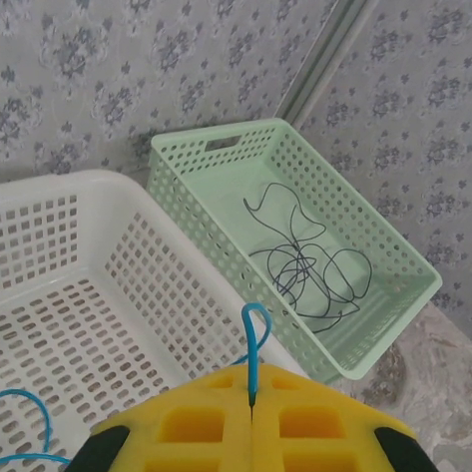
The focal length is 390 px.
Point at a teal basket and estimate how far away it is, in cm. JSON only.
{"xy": [213, 169], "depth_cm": 55.4}
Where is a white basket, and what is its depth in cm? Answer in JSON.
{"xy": [66, 293], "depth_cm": 37.0}
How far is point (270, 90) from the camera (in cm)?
64.6
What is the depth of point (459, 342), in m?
0.581
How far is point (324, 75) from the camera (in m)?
0.664
